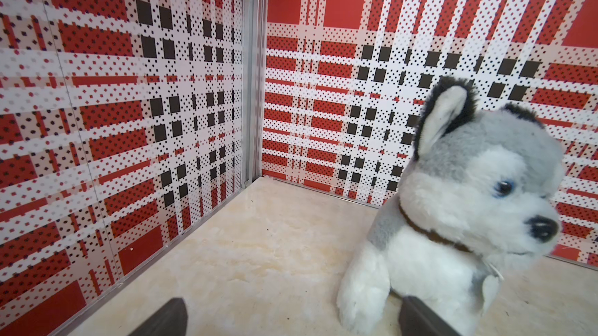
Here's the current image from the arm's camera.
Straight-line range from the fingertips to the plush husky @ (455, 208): 5.6 in.
